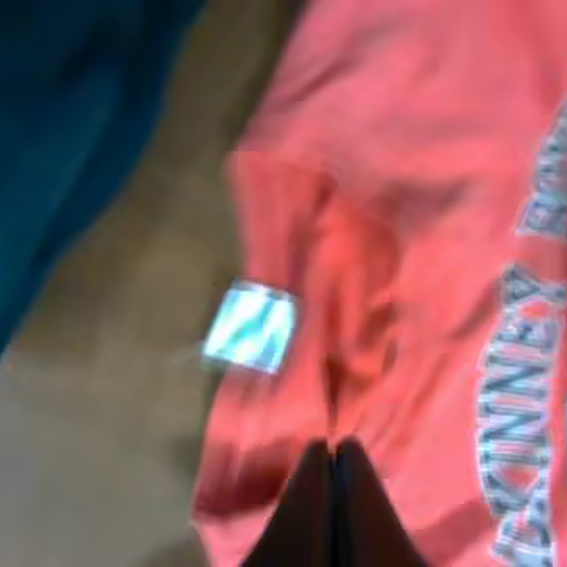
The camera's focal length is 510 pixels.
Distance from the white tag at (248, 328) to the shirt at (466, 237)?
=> 119 mm.
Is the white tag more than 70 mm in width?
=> No.
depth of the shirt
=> 263 mm.
